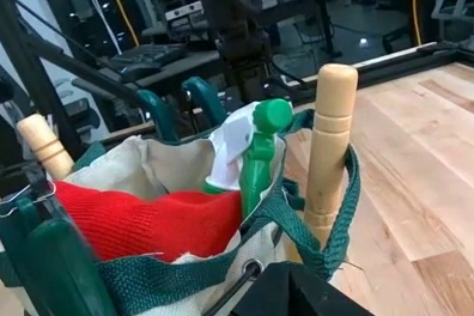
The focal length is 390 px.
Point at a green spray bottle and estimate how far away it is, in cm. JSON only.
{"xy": [257, 151], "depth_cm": 18.3}
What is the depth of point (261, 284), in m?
0.088
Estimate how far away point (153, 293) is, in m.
0.137
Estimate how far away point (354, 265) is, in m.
0.319
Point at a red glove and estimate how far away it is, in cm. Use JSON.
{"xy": [152, 220], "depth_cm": 16.9}
